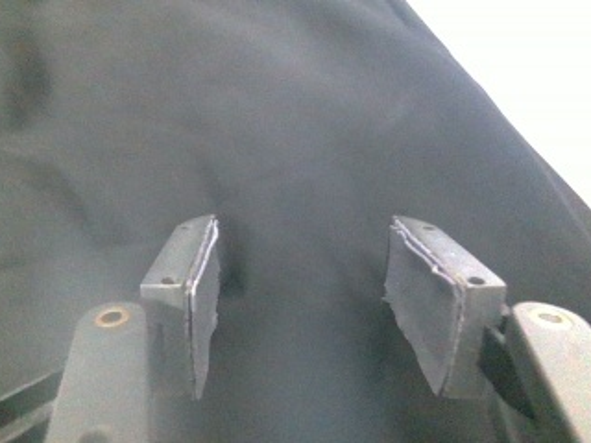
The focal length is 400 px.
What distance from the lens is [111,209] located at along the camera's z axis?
0.16 m

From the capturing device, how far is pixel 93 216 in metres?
0.16

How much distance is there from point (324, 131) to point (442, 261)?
10.3cm

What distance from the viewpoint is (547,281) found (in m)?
0.14

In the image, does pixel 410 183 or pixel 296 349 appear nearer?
pixel 296 349

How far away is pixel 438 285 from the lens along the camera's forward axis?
3.13 inches

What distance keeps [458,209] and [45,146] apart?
172 millimetres

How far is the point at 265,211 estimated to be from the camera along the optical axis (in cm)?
15.3

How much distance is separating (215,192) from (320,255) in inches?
2.00

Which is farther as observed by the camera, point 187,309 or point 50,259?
point 50,259

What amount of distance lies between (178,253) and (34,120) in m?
0.14

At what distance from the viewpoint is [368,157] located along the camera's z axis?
0.17 metres

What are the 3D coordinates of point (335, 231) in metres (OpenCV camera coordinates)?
(0.014, 0.004, 0.147)

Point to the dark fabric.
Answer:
(154, 111)

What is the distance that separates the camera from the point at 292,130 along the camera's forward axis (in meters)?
0.17

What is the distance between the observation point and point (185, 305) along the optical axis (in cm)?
6.9

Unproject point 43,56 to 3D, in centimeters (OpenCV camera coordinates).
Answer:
(-11.9, -7.8, 18.0)

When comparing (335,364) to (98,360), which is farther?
(335,364)
